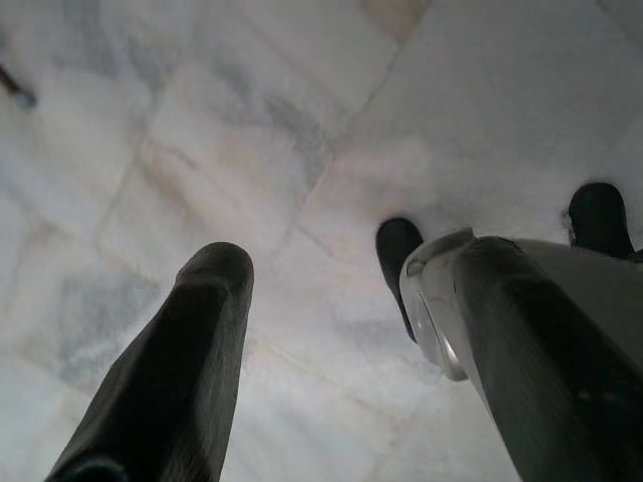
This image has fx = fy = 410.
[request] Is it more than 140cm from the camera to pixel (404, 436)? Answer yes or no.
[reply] no
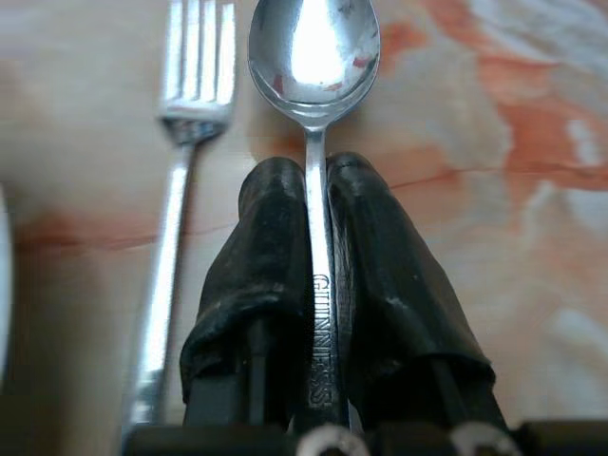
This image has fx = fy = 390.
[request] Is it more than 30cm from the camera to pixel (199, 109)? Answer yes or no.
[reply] no
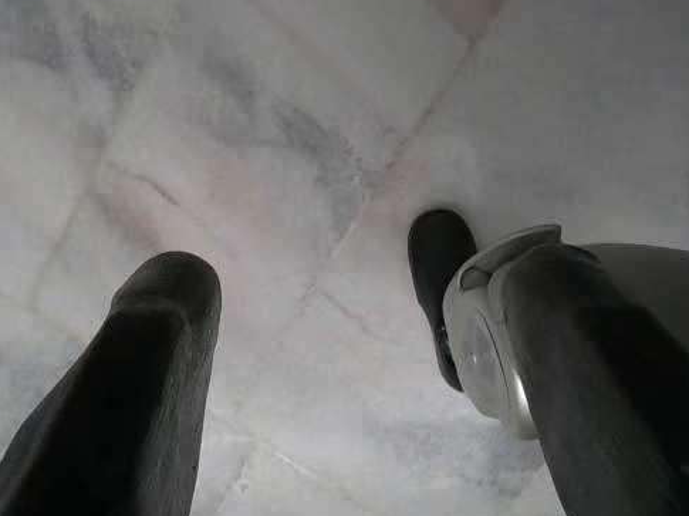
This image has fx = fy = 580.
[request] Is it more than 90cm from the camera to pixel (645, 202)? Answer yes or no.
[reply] no
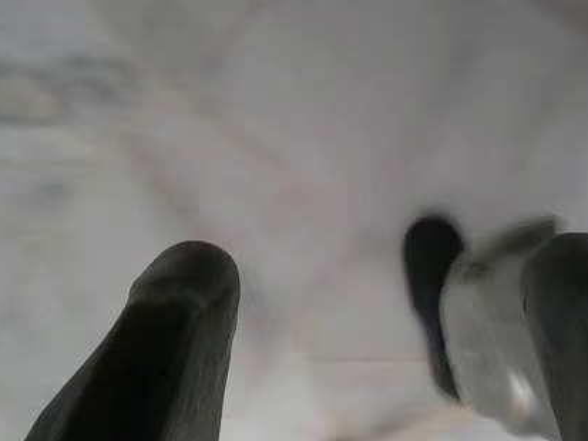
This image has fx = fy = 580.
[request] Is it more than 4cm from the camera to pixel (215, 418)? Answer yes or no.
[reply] yes
